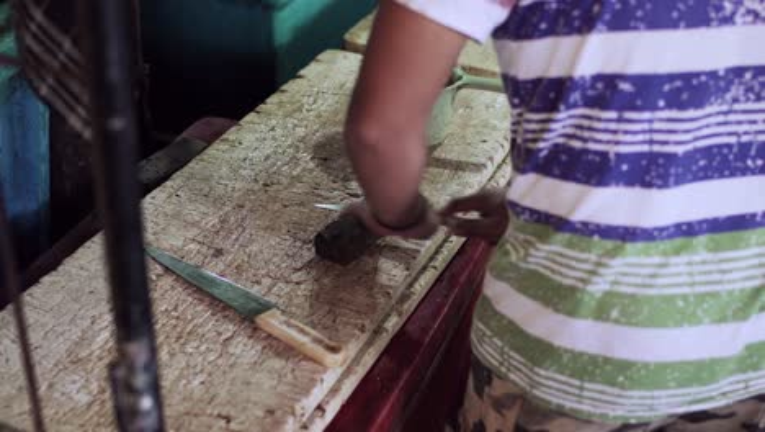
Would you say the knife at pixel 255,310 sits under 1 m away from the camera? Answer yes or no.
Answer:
No.
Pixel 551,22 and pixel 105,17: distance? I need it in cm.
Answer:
45.6 cm.
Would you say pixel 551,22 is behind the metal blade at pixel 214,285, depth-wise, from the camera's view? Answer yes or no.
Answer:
No.
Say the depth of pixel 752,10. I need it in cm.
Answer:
134.2 cm.
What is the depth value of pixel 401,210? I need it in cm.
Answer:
146.8 cm.
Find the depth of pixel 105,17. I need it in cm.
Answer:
107.0 cm.
